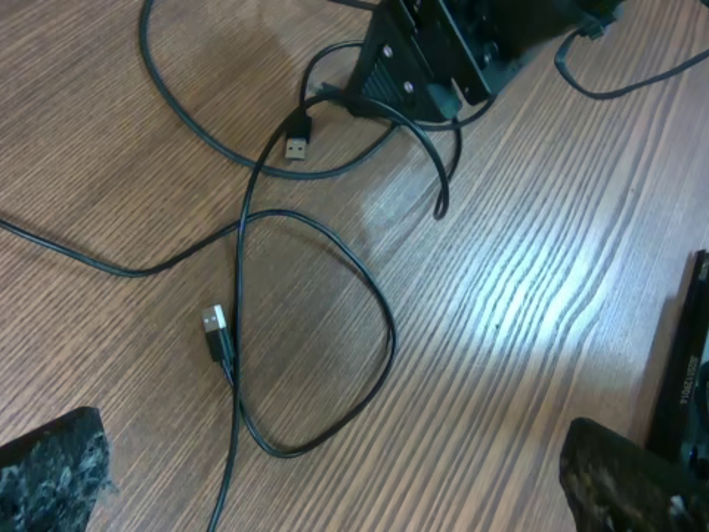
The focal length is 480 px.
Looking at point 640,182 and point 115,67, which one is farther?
point 640,182

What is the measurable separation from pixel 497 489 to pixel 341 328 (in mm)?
146

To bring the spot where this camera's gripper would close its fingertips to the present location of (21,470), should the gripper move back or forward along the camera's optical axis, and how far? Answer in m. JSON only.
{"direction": "back", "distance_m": 0.026}

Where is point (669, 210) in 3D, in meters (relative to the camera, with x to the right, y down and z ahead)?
(0.296, -0.052, 0.455)

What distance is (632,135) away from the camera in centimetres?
45.8

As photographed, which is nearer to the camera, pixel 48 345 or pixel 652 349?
pixel 48 345

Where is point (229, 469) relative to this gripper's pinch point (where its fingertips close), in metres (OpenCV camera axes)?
(-0.059, 0.068, 0.143)

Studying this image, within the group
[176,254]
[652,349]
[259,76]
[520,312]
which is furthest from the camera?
[652,349]

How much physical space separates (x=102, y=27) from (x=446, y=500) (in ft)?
1.12

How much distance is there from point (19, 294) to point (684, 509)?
25.7 centimetres

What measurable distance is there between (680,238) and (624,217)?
2.96 inches

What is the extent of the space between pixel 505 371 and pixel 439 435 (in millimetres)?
69

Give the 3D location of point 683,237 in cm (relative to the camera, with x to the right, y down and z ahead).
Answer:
(30.8, -2.7, 45.4)

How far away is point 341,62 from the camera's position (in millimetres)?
333

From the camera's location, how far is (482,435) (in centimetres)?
31.1

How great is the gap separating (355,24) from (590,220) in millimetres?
246

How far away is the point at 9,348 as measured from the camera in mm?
214

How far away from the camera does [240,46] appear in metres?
0.30

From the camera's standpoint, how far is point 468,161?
0.36 m

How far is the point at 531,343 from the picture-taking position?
345 mm

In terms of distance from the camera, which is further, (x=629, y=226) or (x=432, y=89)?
(x=629, y=226)

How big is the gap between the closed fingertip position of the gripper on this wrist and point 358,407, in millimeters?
189

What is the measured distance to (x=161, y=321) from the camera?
245 mm

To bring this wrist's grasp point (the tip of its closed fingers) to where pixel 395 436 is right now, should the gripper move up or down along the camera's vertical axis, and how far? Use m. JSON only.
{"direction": "down", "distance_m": 0.067}

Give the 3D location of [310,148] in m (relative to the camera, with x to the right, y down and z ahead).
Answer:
(-0.028, -0.075, 0.307)

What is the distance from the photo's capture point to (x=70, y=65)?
0.26m

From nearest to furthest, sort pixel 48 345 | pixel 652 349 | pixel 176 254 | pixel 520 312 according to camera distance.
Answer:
pixel 48 345 → pixel 176 254 → pixel 520 312 → pixel 652 349
